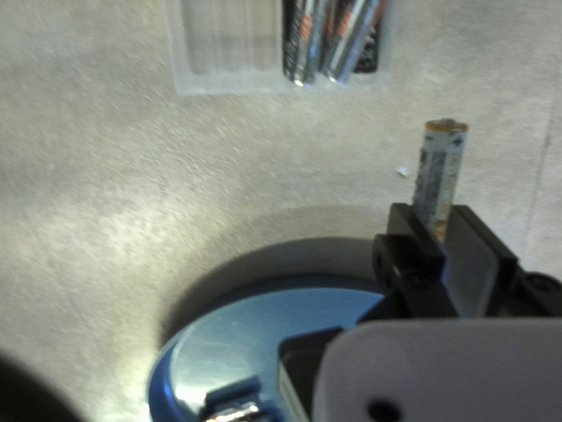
Any idea how far point <374, 328> is from point <83, 369>, in centimeters? Format: JSON
Answer: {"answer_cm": 31.4}
How much extra depth does point <152, 405> have over point <174, 229>, in centimeters? Format: JSON
Answer: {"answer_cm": 6.1}
point <83, 369> vs point <361, 396>, which is further away
Format: JSON
Answer: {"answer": "point <83, 369>"}
please estimate depth for point <374, 328>
I need it in centimeters. Format: JSON
Answer: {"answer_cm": 7.9}
Tell me the distance from the camera to point <132, 367>. I need it in centimeters. Format: JSON
Answer: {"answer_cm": 32.1}
Give me the depth of point <128, 389>. I need it in centimeters. Format: JSON
Answer: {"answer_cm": 33.5}
